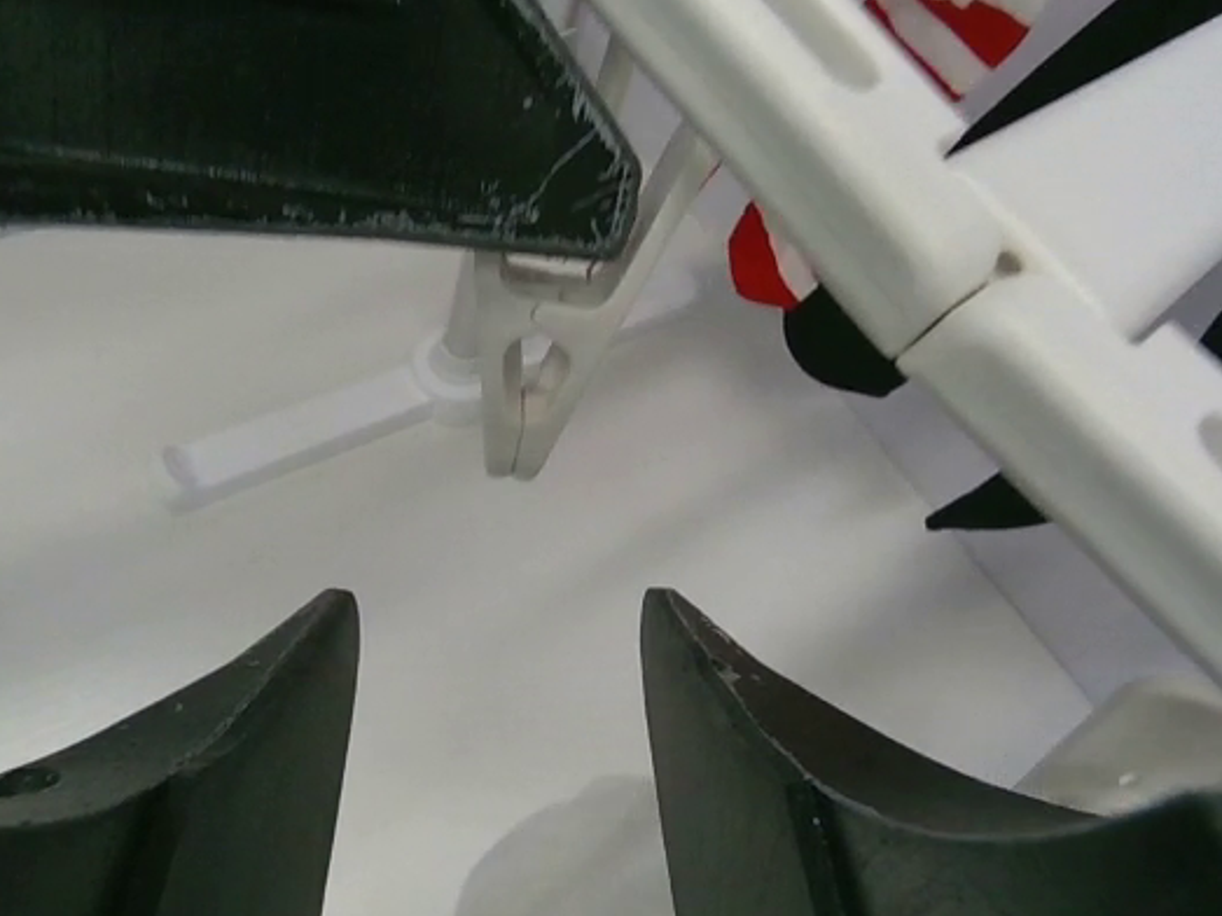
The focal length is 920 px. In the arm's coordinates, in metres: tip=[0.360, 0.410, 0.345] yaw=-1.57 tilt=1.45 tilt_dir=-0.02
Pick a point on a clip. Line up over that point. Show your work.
Clip: at (517, 384)
Where the gripper would land: (354, 907)
Offset right in the picture ≈ -0.006 m, ignoring height (the point only appears right of the landing spot because of the viewpoint)
Offset up in the picture ≈ 0.013 m
Picture right, in the arm's axes = (cos(yaw), sin(yaw)) = (cos(-1.57), sin(-1.57)) = (0.001, -1.000)
Picture up, in the arm's axes = (-sin(yaw), cos(yaw)) = (1.000, 0.001)
Move = offset right · picture right + offset up · picture up = -0.006 · (0.001, -1.000) + 0.013 · (1.000, 0.001) = (0.013, 0.006) m
New position = tip + move = (0.360, 0.410) + (0.013, 0.006) = (0.373, 0.416) m
Length of the move = √(0.013² + 0.006²) = 0.014 m
Lined up already (within 0.02 m)? 0.014 < 0.02, so yes
